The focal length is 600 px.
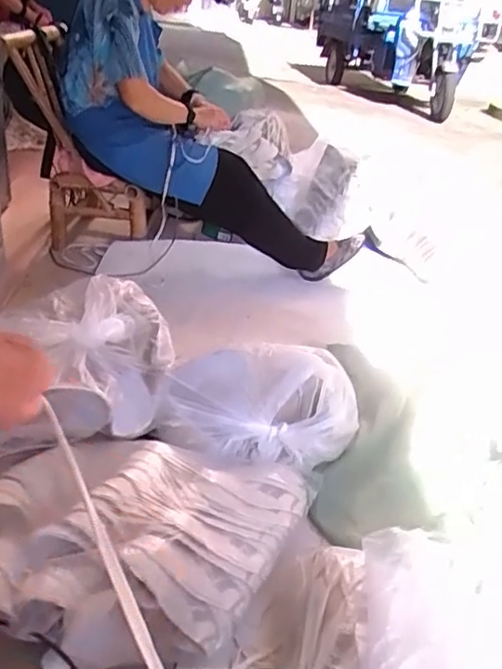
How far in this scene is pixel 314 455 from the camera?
3.408 feet

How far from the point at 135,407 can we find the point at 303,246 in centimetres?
102.7

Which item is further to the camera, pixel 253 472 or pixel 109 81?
pixel 109 81

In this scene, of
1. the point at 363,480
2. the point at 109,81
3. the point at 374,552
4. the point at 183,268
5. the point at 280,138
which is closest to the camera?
the point at 374,552

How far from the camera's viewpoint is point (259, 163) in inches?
71.79

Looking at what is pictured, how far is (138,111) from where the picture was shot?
1570 millimetres

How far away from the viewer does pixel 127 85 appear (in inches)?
59.70

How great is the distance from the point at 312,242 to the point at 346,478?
0.963 metres

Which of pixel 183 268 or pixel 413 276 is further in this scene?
pixel 413 276

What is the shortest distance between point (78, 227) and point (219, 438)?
115.4 centimetres

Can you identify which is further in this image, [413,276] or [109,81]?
[413,276]

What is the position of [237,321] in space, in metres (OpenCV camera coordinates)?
(-0.038, -0.036, 1.710)

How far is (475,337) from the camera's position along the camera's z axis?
205.0cm

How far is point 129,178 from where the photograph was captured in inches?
67.37

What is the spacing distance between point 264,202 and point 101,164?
49.8 centimetres

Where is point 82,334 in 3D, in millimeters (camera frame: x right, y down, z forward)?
(-265, 1, 942)

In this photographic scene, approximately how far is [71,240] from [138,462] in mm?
1232

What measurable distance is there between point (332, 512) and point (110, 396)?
1.425 feet

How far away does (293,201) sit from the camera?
206.5 cm

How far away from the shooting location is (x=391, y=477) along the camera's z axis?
111.4cm

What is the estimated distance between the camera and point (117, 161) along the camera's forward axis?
167.8 centimetres

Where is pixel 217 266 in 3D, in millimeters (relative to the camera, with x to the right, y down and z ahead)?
(-100, -207, 1804)

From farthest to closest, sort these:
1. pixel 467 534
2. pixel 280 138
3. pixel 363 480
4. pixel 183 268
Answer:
pixel 280 138 → pixel 183 268 → pixel 363 480 → pixel 467 534
